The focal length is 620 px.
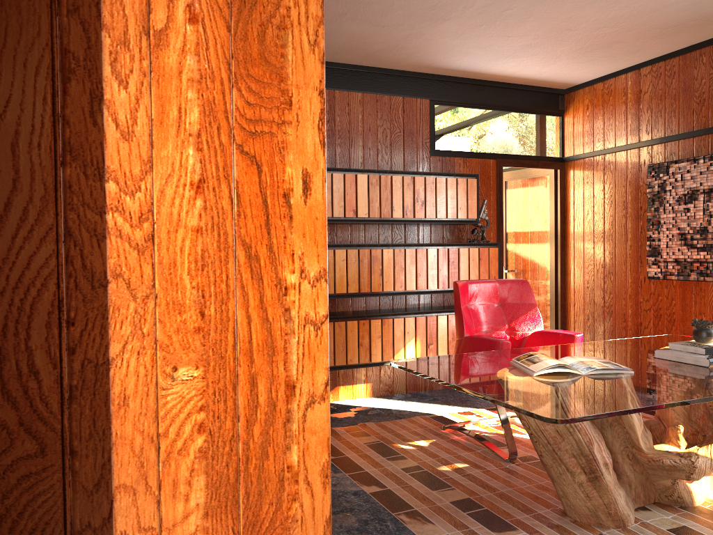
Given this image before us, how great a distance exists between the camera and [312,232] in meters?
1.00

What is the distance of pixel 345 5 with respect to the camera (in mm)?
3593

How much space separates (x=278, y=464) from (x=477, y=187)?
13.6ft

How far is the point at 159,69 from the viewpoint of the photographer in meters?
0.90

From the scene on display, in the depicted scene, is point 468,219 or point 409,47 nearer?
point 409,47

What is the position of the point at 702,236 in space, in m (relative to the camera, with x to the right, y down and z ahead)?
(2.41, -0.22, 4.29)

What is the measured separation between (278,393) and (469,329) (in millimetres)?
2869

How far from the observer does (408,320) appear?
15.2 ft

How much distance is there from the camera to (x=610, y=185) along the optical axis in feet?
16.8

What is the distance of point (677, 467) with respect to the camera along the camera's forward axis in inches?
102

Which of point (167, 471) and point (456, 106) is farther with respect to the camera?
point (456, 106)

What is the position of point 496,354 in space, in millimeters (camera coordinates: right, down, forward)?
(682, 427, 3018)

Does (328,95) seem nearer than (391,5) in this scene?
No

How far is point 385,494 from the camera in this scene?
2918 millimetres

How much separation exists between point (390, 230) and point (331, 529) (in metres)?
3.95

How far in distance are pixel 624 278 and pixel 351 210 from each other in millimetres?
2328

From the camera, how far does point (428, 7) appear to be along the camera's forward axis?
363cm

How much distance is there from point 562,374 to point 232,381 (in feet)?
6.26

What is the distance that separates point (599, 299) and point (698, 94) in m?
1.77

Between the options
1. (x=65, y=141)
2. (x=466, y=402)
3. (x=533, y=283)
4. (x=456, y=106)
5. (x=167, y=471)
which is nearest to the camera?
(x=65, y=141)

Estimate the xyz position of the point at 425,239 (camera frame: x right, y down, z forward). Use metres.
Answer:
(0.56, -0.23, 5.03)

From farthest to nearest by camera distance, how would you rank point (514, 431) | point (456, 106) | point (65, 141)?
point (456, 106)
point (514, 431)
point (65, 141)

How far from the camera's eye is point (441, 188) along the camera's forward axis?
471 centimetres
